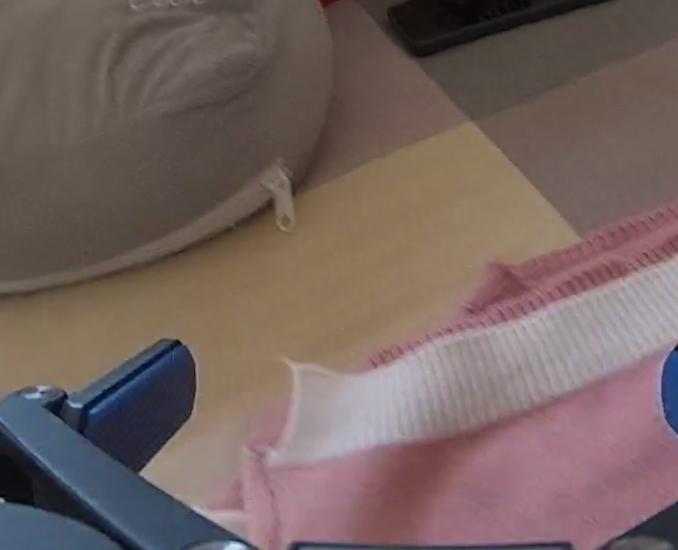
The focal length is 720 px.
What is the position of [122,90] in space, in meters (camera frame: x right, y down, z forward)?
(-0.112, -0.090, 0.346)

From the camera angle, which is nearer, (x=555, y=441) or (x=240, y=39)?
(x=555, y=441)

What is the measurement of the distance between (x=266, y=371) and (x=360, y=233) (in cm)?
8.8

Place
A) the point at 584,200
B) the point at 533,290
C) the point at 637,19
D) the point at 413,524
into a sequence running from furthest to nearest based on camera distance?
the point at 637,19 > the point at 584,200 > the point at 533,290 > the point at 413,524

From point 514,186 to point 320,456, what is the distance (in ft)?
0.577

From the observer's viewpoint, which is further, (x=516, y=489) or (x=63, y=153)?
(x=63, y=153)

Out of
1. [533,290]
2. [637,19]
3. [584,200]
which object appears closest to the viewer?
[533,290]

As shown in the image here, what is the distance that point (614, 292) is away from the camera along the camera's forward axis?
0.275 m

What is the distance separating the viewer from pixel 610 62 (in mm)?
407

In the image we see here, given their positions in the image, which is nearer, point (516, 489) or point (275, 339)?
point (516, 489)

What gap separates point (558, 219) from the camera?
326 mm

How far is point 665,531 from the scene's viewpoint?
0.216ft

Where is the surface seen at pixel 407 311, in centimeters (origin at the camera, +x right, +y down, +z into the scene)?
(2.9, 1.6, 31.4)

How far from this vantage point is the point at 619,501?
0.214 m

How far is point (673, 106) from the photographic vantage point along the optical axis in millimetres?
364

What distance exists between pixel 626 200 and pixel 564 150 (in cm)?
5.1

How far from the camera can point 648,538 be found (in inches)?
2.56

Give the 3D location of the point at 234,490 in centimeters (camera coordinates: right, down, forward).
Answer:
(-4.2, 8.4, 27.0)

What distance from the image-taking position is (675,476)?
215mm

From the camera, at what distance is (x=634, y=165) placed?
33.9 centimetres

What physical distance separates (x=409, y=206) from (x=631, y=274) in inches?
4.73

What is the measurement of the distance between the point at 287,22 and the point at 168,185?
0.356 ft

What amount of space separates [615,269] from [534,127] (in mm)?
122
